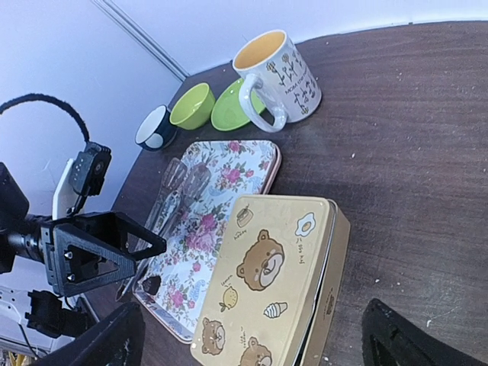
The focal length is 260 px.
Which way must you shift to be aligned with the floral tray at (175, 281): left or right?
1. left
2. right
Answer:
1.
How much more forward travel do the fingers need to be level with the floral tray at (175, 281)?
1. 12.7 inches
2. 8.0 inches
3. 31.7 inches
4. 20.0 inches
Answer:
2.
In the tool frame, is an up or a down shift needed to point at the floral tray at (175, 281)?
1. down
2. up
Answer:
1.
